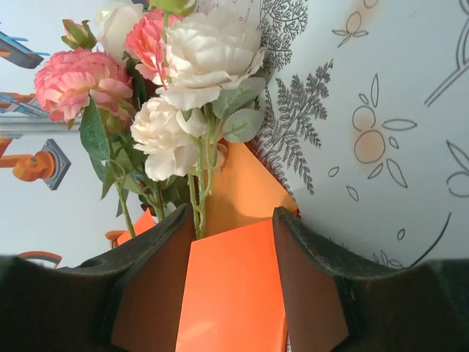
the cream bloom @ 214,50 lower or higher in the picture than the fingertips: higher
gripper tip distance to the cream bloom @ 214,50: 8.0 centimeters
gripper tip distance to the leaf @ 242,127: 4.7 centimeters
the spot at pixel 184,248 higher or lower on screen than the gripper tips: lower
